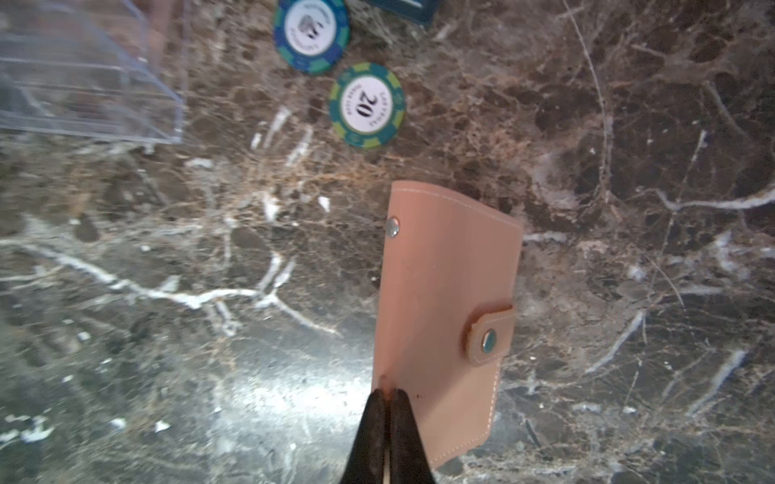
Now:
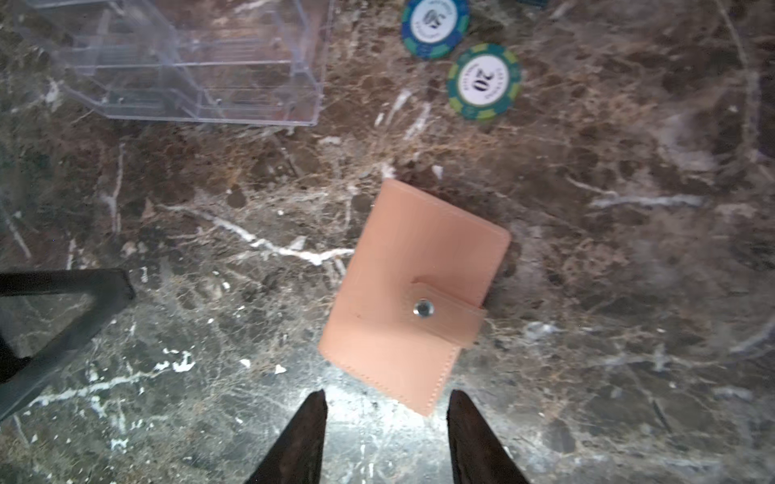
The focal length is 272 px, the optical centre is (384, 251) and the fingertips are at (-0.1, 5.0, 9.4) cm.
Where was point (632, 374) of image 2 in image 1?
[509, 399]
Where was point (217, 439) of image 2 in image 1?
out of view
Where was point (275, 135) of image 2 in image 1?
[129, 153]
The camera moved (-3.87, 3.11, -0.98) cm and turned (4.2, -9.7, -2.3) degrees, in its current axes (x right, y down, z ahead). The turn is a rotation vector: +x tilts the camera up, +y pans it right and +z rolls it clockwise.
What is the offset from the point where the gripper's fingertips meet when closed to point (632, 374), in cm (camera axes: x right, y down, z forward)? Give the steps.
Same point in image 1: (509, 399)
Lens distortion: small
Without the rotation = (509, 399) rotated by (-4.2, 9.7, 2.3) degrees = (570, 450)
Disparity in y = 450 - 374 = 76 px
Pixels from centre = 450 - 251 = 199 px
Depth = (focal length * move down - pixels from centre * move ahead) / disparity = (272 * 3.11 - 199 * (-0.98)) / 76 = (845.92 - (-195.02)) / 76 = 1040.94 / 76 = 13.7 cm
Right of the camera ≈ 12.6 cm
Down from the camera ≈ 5.8 cm
Offset = (right, down, depth) - fingertips = (12.6, 5.8, 13.7) - (-0.1, 5.0, 9.4) = (12.7, 0.8, 4.3) cm
If I closed now, would that point be between the fingertips? no
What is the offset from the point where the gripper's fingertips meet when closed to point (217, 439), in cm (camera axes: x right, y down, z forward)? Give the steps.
Same point in image 1: out of view, so can't triangulate
Estimated depth ≈ 19.9 cm
Right of the camera ≈ -12.3 cm
Down from the camera ≈ 12.9 cm
Offset = (right, down, depth) - fingertips = (-12.3, 12.9, 19.9) - (-0.1, 5.0, 9.4) = (-12.2, 7.9, 10.5) cm
If I closed now, would that point be between the fingertips? no
